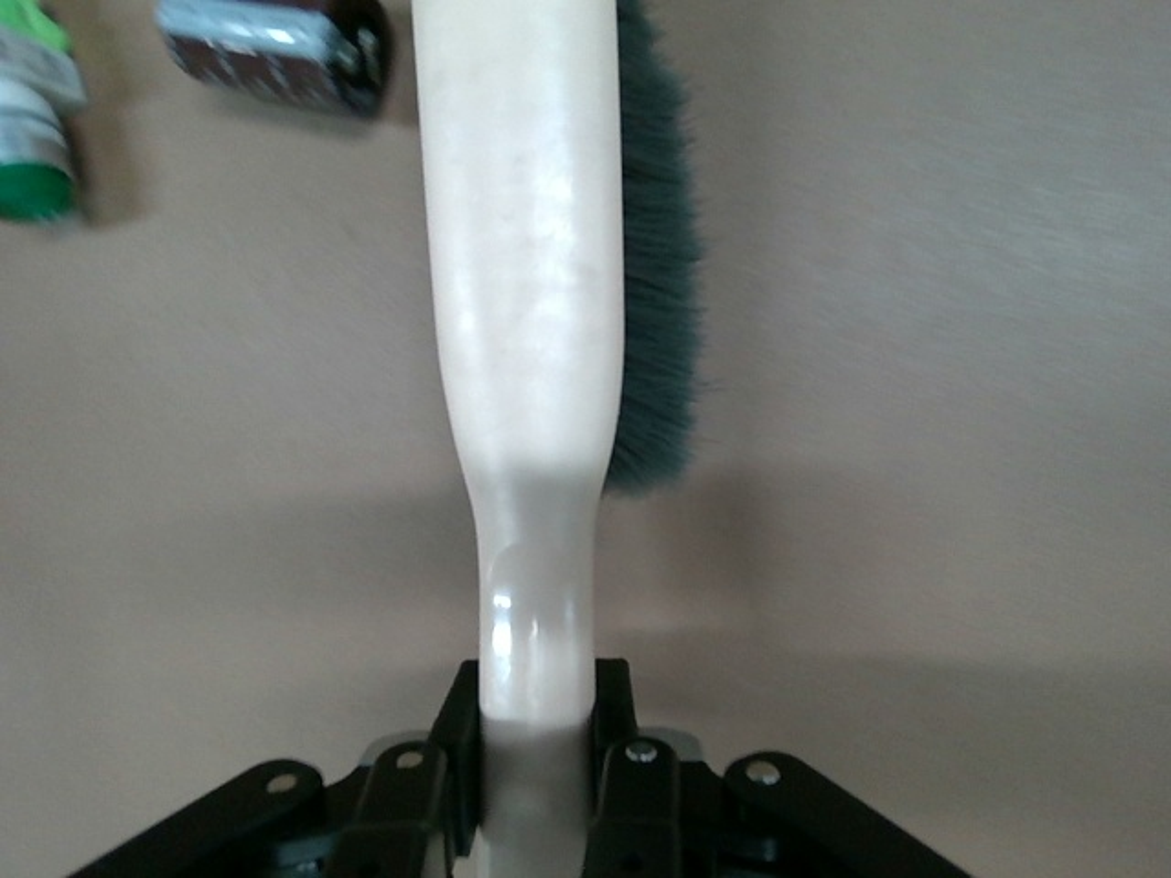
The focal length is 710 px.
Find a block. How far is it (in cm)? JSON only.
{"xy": [271, 46], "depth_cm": 17.2}
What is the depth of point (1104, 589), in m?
0.152
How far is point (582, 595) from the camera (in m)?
0.131
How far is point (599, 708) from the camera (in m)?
0.135
